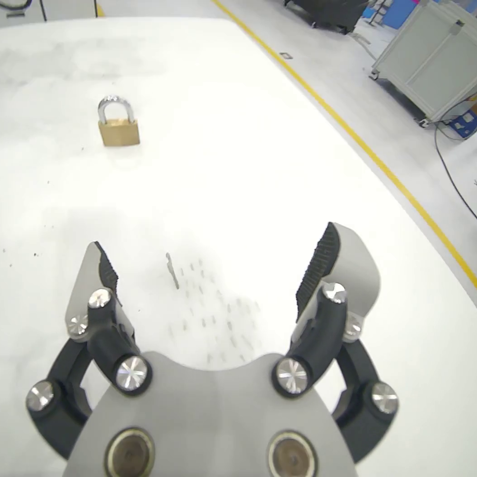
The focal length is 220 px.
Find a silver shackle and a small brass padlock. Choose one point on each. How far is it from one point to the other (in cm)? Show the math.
Silver shackle: pixel (111, 98), depth ≈ 22.3 cm
Small brass padlock: pixel (115, 131), depth ≈ 25.6 cm
Offset in the image plane ≈ 2.3 cm
Depth offset = 25.6 − 22.3 = 3.3 cm
Distance = √(offset in the image plane² + depth offset²) = √(2.3² + 3.3²) = 4.0 cm
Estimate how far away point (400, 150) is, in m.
1.816
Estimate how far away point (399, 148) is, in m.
1.829
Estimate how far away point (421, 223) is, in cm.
142.3
